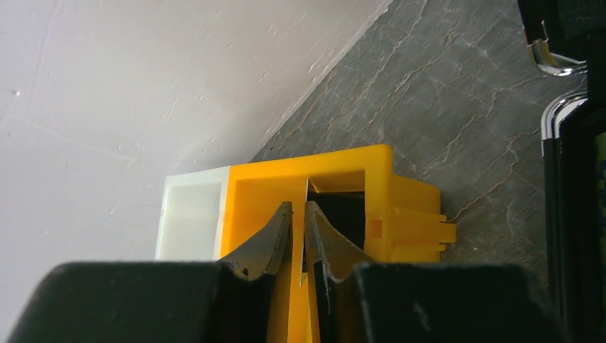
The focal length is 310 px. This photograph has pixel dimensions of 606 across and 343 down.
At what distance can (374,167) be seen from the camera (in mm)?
128

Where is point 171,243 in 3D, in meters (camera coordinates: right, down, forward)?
(-0.121, 0.066, 0.286)

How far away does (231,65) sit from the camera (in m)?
0.245

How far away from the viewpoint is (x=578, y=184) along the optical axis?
0.114 metres

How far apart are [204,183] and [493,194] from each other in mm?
195

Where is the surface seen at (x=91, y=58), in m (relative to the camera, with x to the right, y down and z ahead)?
(-0.142, -0.078, 0.207)

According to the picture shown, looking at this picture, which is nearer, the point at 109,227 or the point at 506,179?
the point at 506,179

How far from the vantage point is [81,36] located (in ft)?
0.636

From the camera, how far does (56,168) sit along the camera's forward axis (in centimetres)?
27.3

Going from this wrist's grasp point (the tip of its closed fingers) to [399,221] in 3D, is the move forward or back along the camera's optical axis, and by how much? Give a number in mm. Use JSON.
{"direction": "back", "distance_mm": 23}

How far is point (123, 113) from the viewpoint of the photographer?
0.819 feet

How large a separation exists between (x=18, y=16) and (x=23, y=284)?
392 mm

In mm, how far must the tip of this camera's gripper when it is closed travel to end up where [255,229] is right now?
69

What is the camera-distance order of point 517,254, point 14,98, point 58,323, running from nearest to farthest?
point 58,323
point 517,254
point 14,98

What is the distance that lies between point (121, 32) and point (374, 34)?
7.12 inches

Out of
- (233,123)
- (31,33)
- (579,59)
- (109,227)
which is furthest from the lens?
(109,227)

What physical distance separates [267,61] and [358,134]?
0.312 feet

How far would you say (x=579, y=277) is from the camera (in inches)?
4.34

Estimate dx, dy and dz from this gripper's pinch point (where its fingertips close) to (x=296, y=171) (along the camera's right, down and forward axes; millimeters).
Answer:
(-1, -18, 14)

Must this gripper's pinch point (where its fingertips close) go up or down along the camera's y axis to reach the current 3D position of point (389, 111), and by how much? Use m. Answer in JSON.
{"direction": "up", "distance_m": 0.061}

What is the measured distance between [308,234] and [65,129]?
9.68 inches

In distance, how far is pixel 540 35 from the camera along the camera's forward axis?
0.368 ft

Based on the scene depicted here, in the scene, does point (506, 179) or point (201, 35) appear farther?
point (201, 35)

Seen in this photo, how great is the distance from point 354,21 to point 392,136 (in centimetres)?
10.0

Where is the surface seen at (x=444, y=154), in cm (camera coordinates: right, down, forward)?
(8.7, -1.1, 18.7)

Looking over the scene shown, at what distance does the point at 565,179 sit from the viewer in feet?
0.379

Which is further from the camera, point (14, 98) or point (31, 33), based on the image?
point (14, 98)
